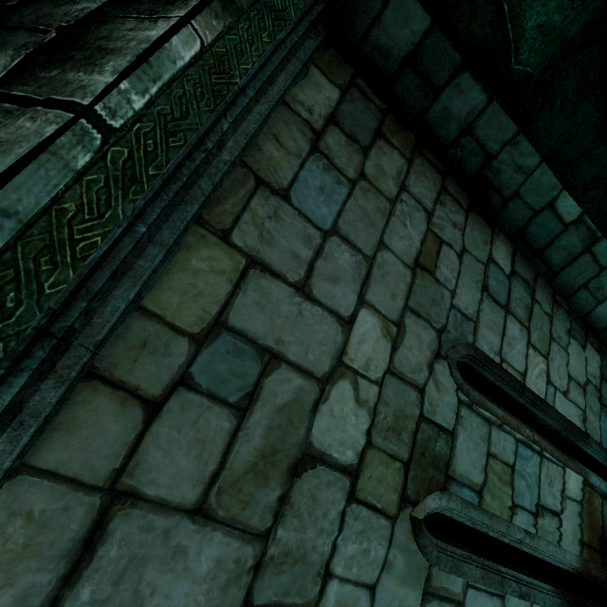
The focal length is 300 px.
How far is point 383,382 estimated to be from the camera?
172cm

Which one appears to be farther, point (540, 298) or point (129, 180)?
point (540, 298)

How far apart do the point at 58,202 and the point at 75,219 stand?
67mm

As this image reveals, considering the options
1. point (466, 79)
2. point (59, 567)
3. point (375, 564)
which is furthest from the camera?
point (466, 79)

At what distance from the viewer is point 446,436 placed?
1.87 m

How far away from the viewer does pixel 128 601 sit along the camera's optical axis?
1.01m

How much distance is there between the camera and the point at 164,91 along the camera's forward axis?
1184mm

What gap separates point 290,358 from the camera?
57.5 inches

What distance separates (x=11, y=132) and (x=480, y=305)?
2.71 meters

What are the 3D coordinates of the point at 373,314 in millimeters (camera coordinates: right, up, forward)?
(406, -64, 1768)

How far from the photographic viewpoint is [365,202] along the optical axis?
191 cm

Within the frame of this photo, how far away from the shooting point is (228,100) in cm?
133

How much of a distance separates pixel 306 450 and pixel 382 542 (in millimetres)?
655

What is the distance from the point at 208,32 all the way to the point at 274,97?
42 centimetres

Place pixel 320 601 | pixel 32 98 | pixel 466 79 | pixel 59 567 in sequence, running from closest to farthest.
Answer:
1. pixel 59 567
2. pixel 32 98
3. pixel 320 601
4. pixel 466 79

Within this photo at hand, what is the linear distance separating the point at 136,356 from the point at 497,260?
270cm

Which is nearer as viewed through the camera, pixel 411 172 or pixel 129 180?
pixel 129 180

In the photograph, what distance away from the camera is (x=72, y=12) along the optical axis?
1.46m

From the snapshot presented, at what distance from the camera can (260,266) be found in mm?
1474

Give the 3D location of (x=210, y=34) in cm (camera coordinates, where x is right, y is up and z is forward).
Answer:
(-41, 119, 134)

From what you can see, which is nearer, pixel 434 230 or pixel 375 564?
pixel 375 564

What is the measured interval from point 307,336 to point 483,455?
1.51 m

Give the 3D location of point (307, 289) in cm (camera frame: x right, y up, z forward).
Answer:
(2, 7, 158)
